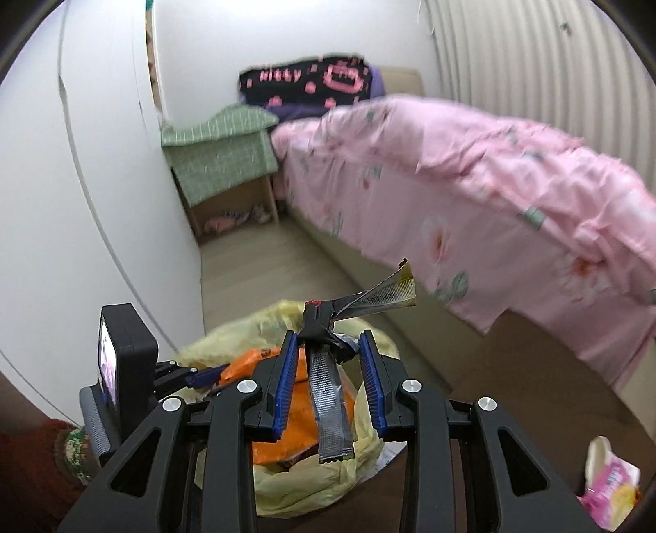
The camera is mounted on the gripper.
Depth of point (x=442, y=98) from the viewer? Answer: Around 1934 millimetres.
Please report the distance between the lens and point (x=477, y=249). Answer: Around 411 millimetres.
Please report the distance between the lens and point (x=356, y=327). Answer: Around 293 millimetres.
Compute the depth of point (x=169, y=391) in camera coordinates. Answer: Around 194 millimetres.
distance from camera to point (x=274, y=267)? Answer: Around 1303 millimetres.
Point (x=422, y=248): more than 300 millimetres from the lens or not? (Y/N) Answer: Y.
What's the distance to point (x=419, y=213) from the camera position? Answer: Around 538 millimetres.
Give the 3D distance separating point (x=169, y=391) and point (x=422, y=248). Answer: Around 559 millimetres.
